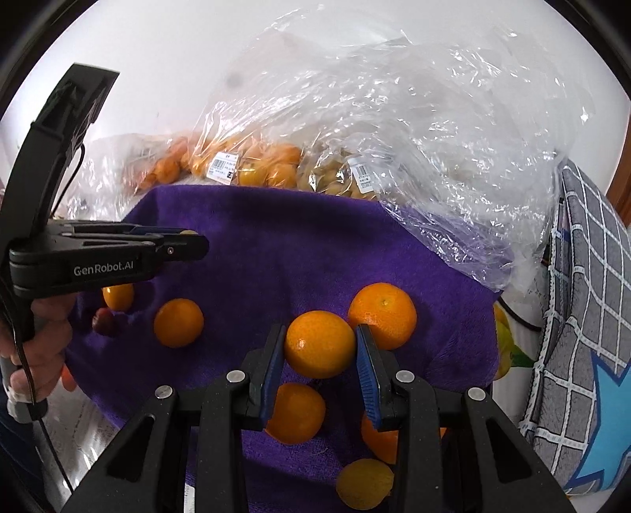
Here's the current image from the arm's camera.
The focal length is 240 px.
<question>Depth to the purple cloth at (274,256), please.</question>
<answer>Close to 0.192 m.</answer>
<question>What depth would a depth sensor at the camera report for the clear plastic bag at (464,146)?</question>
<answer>The clear plastic bag at (464,146) sits about 0.154 m away.</answer>
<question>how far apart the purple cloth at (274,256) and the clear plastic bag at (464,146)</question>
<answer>It comes to 0.182 m.</answer>
